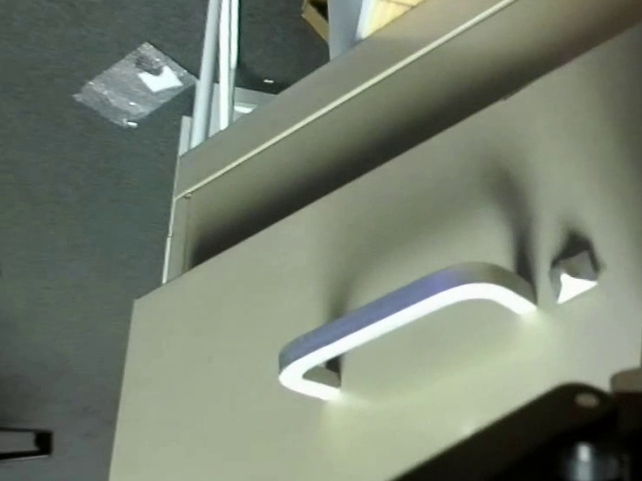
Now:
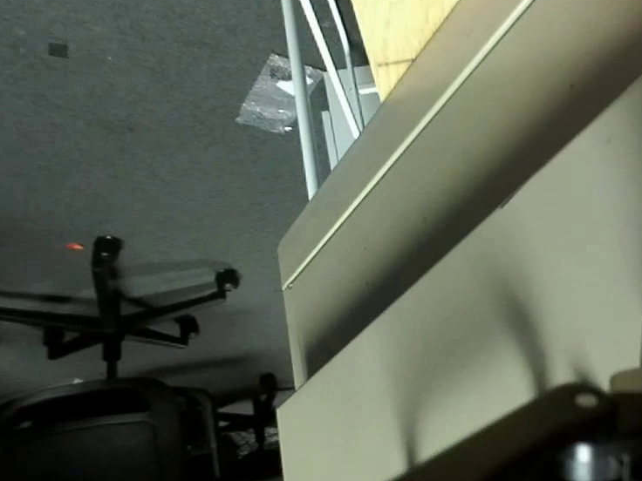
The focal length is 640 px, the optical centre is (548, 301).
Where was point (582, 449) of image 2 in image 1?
moved
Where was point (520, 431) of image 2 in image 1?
on the gripper
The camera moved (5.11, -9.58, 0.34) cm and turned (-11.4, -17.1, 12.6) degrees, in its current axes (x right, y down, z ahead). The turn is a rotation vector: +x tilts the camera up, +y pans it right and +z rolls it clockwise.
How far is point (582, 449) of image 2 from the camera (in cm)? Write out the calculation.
In image 1: it moved, so can't triangulate
Estimated depth: about 11.5 cm
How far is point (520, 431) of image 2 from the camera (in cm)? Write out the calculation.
In image 1: it moves with the camera, so can't triangulate
Estimated depth: about 11.0 cm
